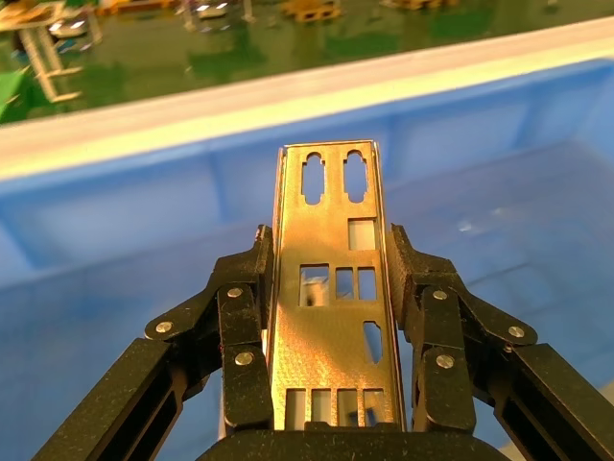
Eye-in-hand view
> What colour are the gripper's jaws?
Black.
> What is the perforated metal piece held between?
It is held between the two jaws of the gripper.
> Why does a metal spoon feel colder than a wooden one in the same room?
Metal conducts heat away from your hand faster than wood does.
> How far does the camera sit from the spot at pixel (133, 443)? [centimeters] Number only.
8.4
> distance the blue tray seen at (528, 202) and the silver metal plate seen at (330, 288)
[centimeters] Number only.
24.7
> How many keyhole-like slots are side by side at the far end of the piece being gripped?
There are two slots side by side.
> Now determine: the blue tray seen at (528, 202) or the silver metal plate seen at (330, 288), which is farther from the camera?
blue tray
